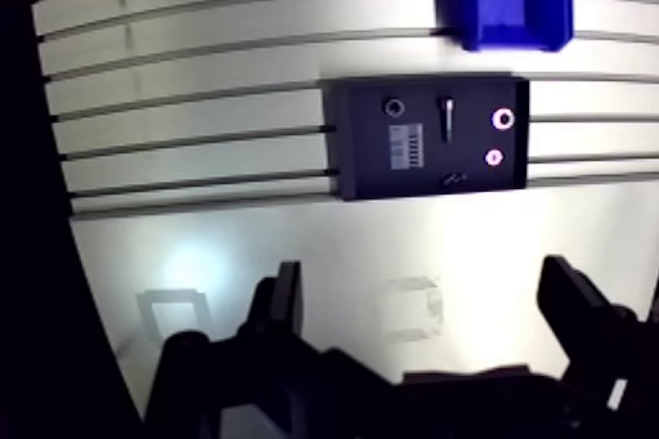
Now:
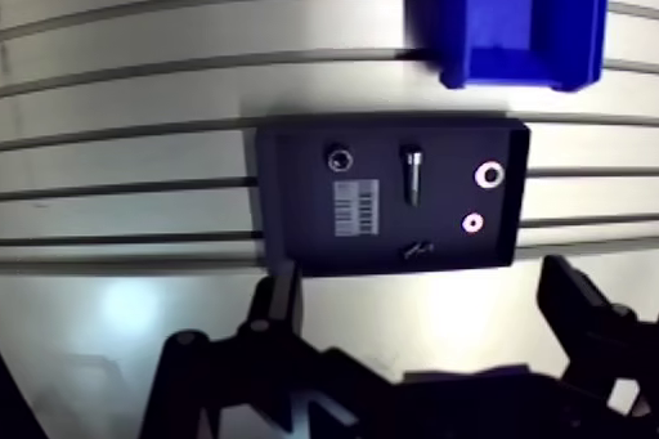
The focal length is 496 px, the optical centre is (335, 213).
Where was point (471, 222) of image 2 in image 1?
[492, 156]
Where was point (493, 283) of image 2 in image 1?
[513, 209]
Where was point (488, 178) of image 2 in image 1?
[502, 121]
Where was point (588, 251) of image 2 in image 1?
[587, 182]
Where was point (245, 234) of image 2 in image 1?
[320, 172]
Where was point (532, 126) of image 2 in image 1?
[532, 81]
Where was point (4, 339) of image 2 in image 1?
[99, 282]
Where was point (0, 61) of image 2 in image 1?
[125, 39]
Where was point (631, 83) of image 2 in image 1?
[609, 48]
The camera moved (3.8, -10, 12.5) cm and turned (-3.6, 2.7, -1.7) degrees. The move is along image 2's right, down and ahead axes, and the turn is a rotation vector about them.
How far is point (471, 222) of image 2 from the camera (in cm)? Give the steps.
Match in image 1: (492, 156)
Lens distortion: too large to triangulate
Estimated depth: about 41.6 cm
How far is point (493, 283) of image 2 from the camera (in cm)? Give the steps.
Match in image 1: (513, 209)
Lens distortion: too large to triangulate
Estimated depth: about 44.2 cm
